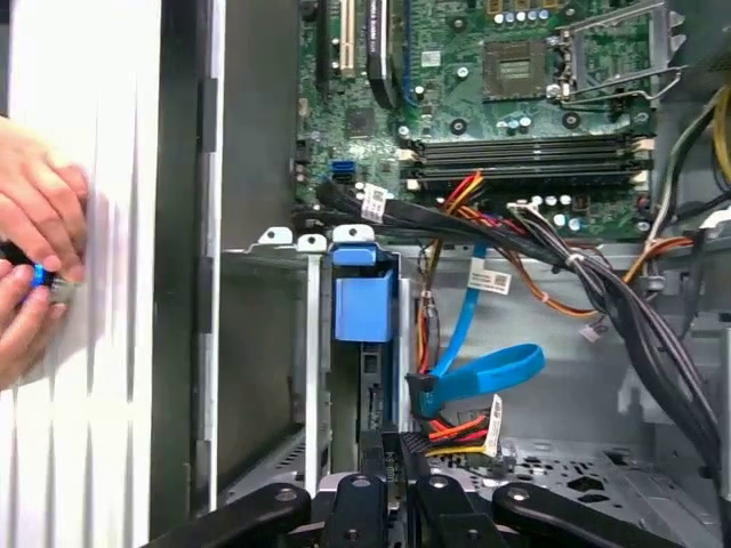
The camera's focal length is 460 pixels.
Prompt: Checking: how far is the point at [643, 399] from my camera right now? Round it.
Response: 25 cm.

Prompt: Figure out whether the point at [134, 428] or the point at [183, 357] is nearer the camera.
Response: The point at [183, 357].

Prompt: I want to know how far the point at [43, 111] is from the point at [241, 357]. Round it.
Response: 34 cm.

